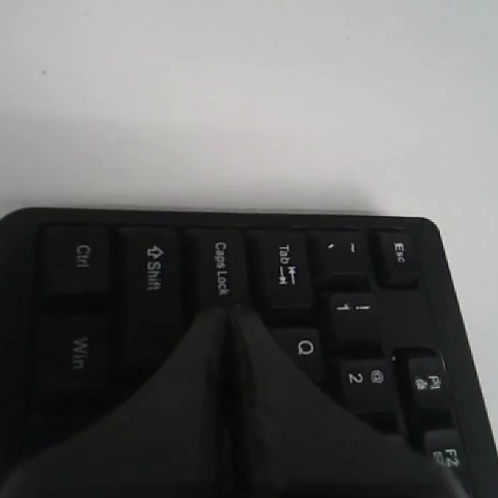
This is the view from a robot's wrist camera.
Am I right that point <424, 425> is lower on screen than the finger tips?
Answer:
Yes.
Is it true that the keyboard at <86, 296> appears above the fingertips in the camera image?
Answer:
Yes.
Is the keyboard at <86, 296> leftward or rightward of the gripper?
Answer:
Left, judging by the image.
